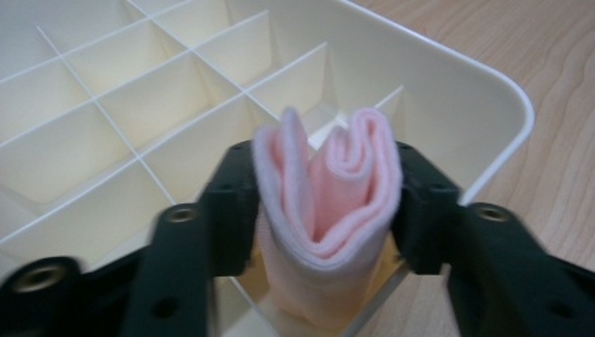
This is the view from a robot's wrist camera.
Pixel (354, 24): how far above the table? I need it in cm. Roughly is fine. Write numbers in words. Seven centimetres.
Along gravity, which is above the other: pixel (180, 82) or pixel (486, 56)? Pixel (180, 82).
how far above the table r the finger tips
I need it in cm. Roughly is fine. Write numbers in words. Seven centimetres.
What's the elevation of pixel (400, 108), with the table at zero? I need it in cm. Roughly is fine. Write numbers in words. Four centimetres.
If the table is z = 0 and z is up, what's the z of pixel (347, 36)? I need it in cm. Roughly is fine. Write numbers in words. Six centimetres.
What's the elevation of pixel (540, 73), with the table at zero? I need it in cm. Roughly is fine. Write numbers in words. Zero centimetres.
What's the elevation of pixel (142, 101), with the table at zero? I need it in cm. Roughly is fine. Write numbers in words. Four centimetres.
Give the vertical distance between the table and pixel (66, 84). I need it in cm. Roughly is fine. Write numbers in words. Four centimetres.
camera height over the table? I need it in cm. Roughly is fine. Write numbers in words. Sixteen centimetres.
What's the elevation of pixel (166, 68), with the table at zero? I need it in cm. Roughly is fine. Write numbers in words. Five centimetres.
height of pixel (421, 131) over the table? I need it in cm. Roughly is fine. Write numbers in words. Three centimetres.
